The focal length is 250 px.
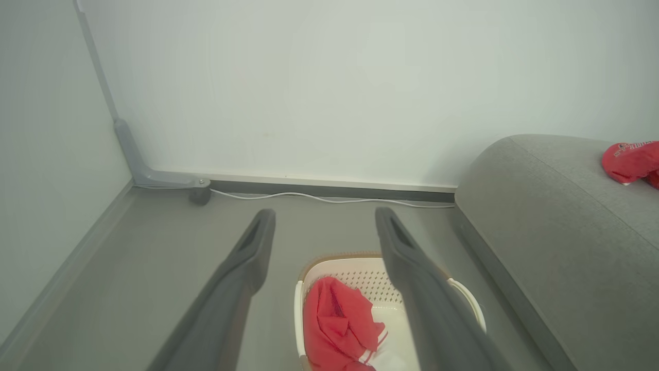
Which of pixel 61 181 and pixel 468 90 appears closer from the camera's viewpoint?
pixel 61 181

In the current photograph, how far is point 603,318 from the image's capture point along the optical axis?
373 millimetres

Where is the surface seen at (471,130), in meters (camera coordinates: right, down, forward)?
(0.441, -0.209, 0.783)

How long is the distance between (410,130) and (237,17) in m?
0.537

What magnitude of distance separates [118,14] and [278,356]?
0.788 meters

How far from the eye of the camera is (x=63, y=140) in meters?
0.477

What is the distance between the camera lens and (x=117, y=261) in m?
0.588

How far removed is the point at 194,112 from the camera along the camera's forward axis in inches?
26.27

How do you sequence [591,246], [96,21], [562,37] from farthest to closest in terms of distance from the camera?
[562,37], [96,21], [591,246]

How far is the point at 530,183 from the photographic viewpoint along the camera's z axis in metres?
0.533

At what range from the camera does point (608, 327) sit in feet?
1.200

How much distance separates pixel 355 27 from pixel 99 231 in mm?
790

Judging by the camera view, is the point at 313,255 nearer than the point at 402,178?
Yes

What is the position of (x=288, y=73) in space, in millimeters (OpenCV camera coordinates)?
(-106, -310, 629)

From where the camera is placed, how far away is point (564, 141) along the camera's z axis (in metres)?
0.585

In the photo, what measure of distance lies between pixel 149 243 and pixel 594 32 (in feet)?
4.230

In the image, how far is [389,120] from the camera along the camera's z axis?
738 millimetres

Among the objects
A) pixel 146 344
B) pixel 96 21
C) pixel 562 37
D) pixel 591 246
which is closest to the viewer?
pixel 591 246

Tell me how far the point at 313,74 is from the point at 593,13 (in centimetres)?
72.4

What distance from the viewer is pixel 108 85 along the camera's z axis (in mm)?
592

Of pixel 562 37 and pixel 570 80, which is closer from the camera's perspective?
pixel 562 37

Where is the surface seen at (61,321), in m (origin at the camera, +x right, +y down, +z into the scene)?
(-0.540, 0.251, 0.465)

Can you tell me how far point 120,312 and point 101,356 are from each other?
3.41 inches
